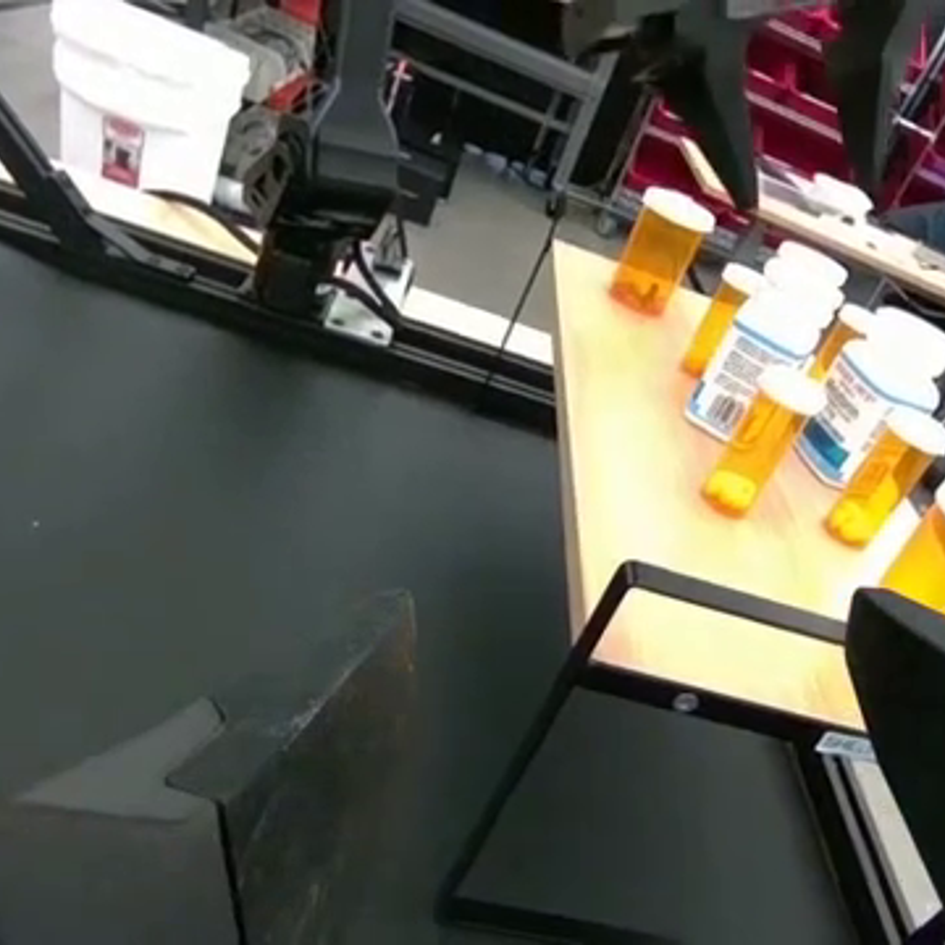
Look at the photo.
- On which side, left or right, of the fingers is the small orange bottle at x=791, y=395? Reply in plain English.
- Relative to the gripper, the small orange bottle at x=791, y=395 is on the right.
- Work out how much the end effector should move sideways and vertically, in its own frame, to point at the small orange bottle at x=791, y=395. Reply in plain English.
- The sideways and vertical offset from the gripper's axis to the small orange bottle at x=791, y=395 is 0.084 m right and 0.031 m down.
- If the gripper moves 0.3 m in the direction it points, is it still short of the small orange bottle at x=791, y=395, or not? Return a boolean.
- false
